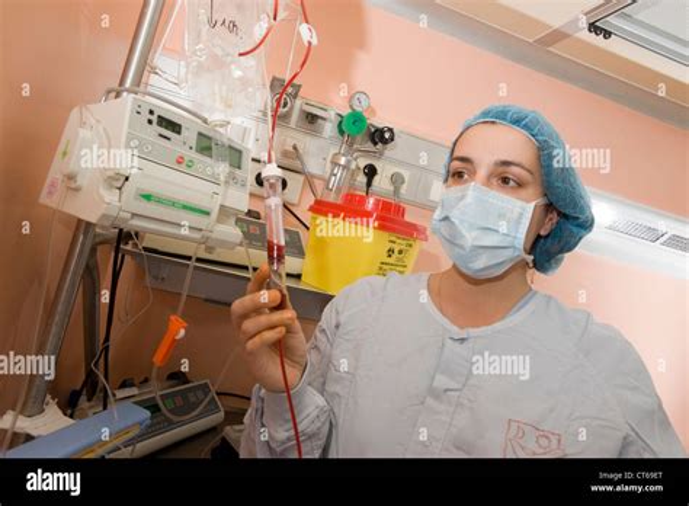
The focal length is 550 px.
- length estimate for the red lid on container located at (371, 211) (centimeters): 19.9
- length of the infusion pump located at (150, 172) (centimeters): 23.0
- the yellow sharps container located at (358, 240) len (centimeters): 21.7
